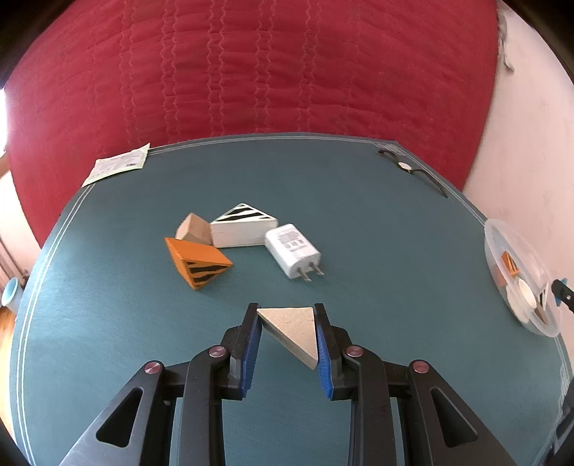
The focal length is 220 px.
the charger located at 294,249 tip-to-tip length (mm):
48
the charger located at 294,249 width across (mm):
33
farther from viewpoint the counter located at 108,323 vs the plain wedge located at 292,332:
counter
